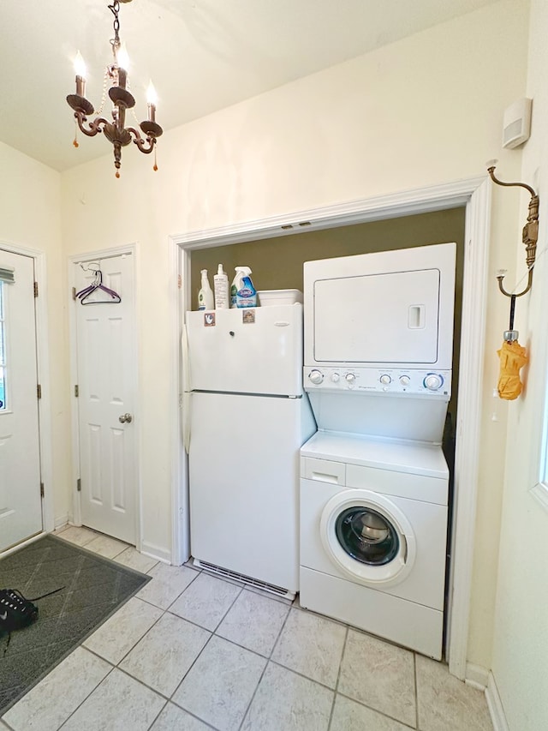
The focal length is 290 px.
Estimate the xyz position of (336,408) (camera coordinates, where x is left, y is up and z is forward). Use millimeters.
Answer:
(-372, -253, 1697)

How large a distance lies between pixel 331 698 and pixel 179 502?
1242 mm

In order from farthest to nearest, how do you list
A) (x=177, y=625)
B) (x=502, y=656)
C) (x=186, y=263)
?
(x=186, y=263), (x=177, y=625), (x=502, y=656)

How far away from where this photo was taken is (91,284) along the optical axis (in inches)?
85.4

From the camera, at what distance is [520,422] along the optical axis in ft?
3.57

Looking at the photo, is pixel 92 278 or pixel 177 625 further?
pixel 92 278

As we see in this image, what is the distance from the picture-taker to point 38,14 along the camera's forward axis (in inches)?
47.5

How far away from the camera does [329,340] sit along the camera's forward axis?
4.96 ft

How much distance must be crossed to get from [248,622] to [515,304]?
200 centimetres

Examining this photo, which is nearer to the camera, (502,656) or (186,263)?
(502,656)

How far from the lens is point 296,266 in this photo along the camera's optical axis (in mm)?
2150

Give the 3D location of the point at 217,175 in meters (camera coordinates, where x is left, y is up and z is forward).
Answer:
(0.34, 1.14, 1.73)

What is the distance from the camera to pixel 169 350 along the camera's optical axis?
1906 mm

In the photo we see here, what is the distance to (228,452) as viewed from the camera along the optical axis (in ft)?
5.79

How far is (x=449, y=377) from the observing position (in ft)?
4.26

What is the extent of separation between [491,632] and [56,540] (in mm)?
2792

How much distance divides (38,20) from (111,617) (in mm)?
2876

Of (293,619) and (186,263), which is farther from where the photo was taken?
(186,263)

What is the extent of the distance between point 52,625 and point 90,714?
58 cm

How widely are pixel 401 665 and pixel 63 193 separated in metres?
3.70

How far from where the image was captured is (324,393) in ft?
5.50

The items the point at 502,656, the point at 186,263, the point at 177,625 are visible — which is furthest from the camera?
the point at 186,263

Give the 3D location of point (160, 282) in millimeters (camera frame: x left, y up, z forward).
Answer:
(759, 556, 1920)
